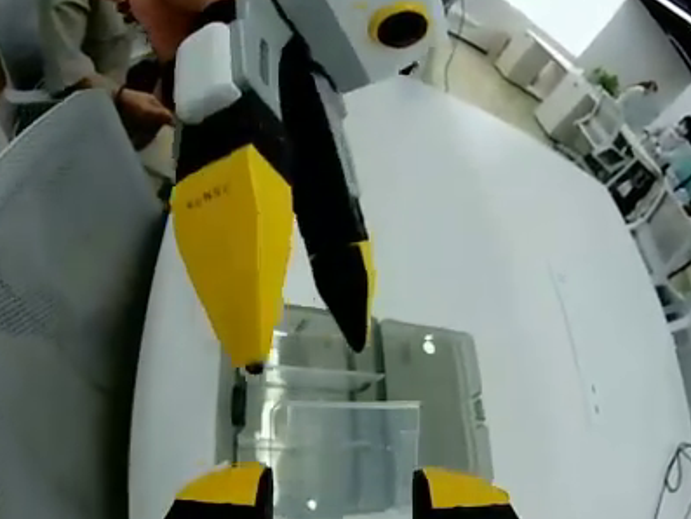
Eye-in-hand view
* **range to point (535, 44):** 345.3 centimeters
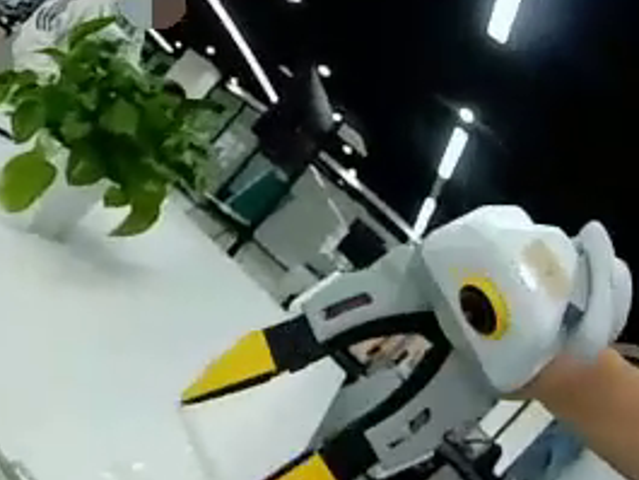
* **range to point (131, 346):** 58.5 centimeters
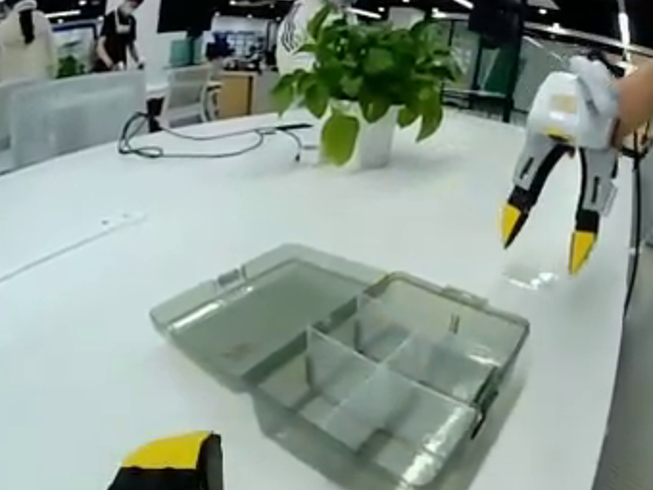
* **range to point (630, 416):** 21.0 centimeters
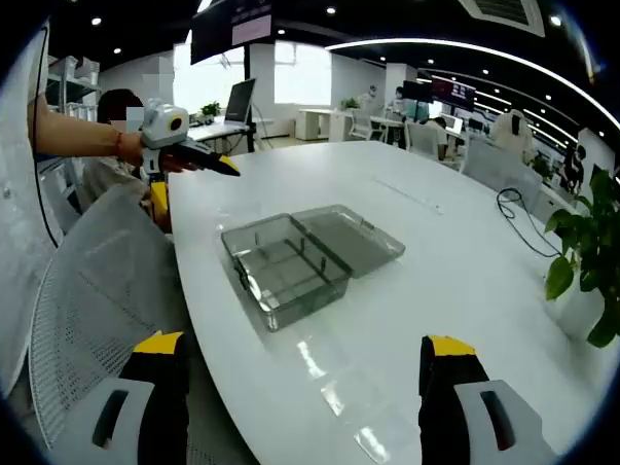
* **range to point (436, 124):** 171.5 centimeters
